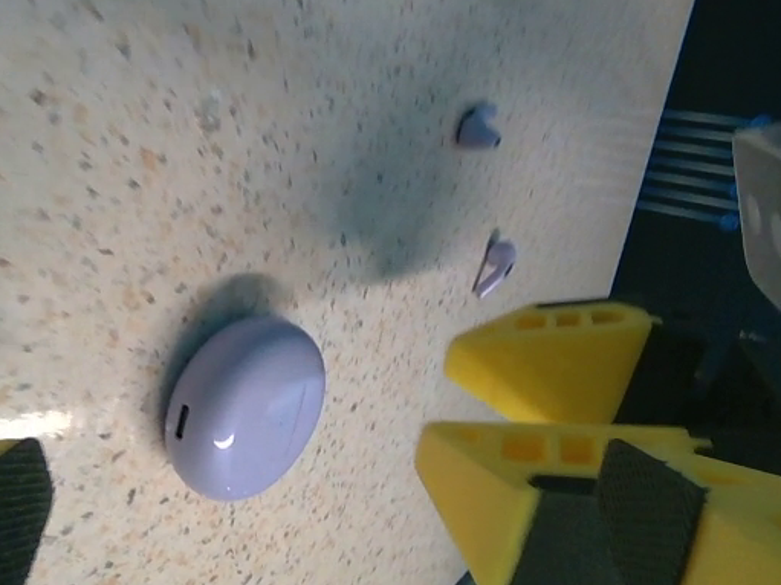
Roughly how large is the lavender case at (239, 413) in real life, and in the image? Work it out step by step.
Real size ~ 4.7 cm
Endpoints: (189, 484), (300, 329)
Size in pixels = sqrt((300 - 189)**2 + (484 - 329)**2) = 191 px
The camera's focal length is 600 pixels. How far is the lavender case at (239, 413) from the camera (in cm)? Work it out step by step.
Distance = focal length * real size / size in pixels = 600 * 4.7 / 191 = 14.8 cm
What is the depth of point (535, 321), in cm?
20.2
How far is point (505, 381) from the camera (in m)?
0.199
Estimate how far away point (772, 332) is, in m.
0.635
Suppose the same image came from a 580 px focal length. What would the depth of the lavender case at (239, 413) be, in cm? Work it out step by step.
Distance = focal length * real size / size in pixels = 580 * 4.7 / 191 = 14.3 cm
